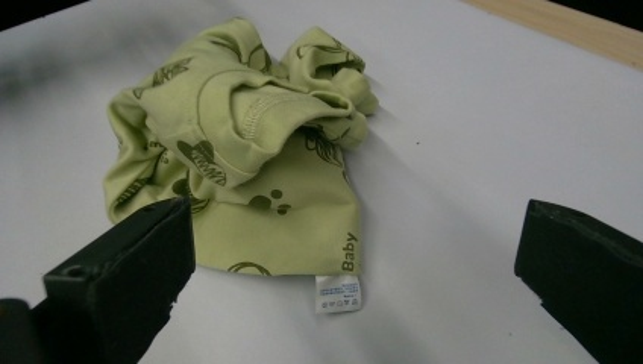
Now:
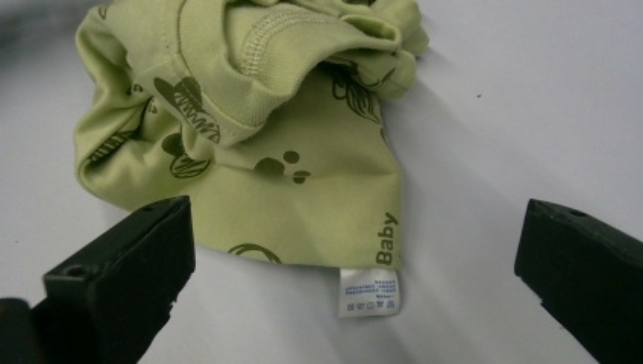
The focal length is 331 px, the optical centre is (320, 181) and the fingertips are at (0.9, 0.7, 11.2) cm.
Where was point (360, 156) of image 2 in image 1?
[327, 192]
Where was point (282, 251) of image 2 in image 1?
[271, 265]
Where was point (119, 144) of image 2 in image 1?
[138, 189]
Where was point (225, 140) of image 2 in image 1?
[229, 183]
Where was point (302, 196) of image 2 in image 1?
[284, 223]
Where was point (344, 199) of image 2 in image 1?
[316, 224]
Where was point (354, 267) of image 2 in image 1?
[325, 274]
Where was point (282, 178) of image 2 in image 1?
[269, 210]
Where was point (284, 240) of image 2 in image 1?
[272, 257]
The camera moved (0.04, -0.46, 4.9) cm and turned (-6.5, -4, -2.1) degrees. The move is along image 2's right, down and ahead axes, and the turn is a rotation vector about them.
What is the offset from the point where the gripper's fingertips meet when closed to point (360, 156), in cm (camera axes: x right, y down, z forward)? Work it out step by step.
Match in image 1: (327, 192)
Lens distortion: small
Without the rotation = (327, 192) rotated by (6.5, 4, 2.1) degrees = (351, 155)
Shift in x = 351 − 360 = -9 px, too small to triangulate
Depth ≈ 14.2 cm
Right of the camera = (x − centre x) × depth / focal length = (360 − 320) × 14.2 / 331 = 1.7 cm
Down from the camera = (y − centre y) × depth / focal length = (156 − 181) × 14.2 / 331 = -1.1 cm
Offset = (right, down, depth) − fingertips = (1.7, -1.1, 14.2) − (0.9, 0.7, 11.2) = (0.8, -1.8, 3.0) cm
Between the fingers? no
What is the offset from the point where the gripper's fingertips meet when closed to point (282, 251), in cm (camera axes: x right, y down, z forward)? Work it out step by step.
Match in image 1: (271, 265)
Lens distortion: small
Without the rotation = (271, 265) rotated by (6.5, 4, 2.1) degrees = (293, 224)
Shift in y = 224 − 251 = -27 px
Pixels from centre = 224 − 181 = 43 px
Depth = (focal length × move down − pixels from centre × move ahead) / shift = (331 × (-0.46) − 43 × 4.9) / (-27) = (-152.26 − 210.7) / (-27) = -362.96 / (-27) = 13.4 cm
Right of the camera = (x − centre x) × depth / focal length = (282 − 320) × 13.4 / 331 = -1.5 cm
Down from the camera = (y − centre y) × depth / focal length = (251 − 181) × 13.4 / 331 = 2.8 cm
Offset = (right, down, depth) − fingertips = (-1.5, 2.8, 13.4) − (0.9, 0.7, 11.2) = (-2.4, 2.1, 2.2) cm
Between the fingers? no
